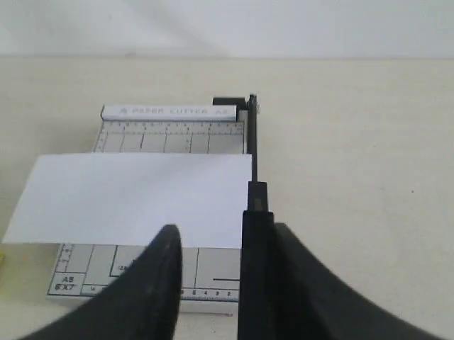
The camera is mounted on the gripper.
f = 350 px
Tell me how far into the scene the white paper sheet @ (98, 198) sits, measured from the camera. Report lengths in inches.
15 inches.
